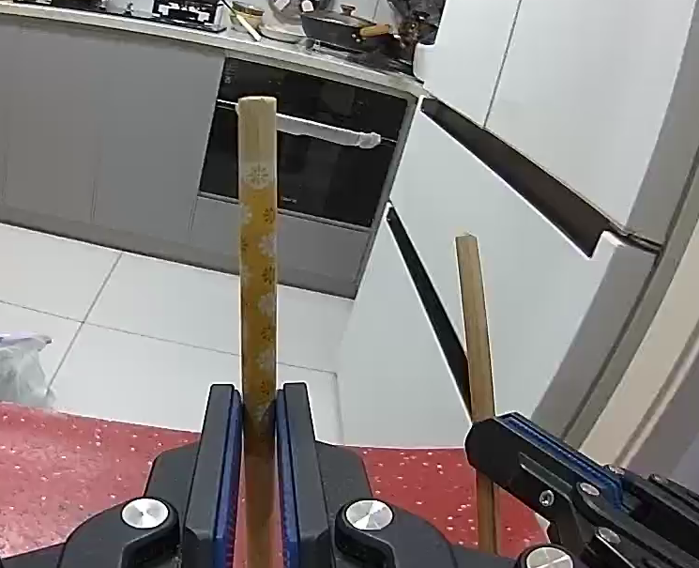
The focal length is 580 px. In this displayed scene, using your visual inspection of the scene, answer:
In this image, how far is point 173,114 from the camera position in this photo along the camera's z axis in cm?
169.2

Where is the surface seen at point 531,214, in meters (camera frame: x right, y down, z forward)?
(0.234, -0.085, 0.711)

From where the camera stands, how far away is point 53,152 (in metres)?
1.70

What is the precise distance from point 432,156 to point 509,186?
0.39 metres

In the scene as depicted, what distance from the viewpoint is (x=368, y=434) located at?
117.0 cm

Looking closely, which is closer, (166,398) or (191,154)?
(166,398)

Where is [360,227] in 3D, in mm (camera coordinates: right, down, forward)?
(39, -188, 1943)

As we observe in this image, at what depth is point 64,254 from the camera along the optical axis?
173.6 centimetres

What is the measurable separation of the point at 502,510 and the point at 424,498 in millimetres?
81

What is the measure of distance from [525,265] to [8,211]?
1.78 metres

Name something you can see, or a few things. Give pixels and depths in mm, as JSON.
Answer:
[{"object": "patterned yellow chopstick", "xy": [256, 250], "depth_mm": 107}]

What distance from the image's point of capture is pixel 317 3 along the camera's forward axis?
2.02 meters

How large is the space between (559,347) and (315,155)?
4.419ft

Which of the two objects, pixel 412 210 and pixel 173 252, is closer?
pixel 412 210

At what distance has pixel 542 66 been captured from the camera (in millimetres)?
727

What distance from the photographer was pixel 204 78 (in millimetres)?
1654

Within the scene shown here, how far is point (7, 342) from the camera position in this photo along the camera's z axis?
887mm

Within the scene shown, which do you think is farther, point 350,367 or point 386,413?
point 350,367
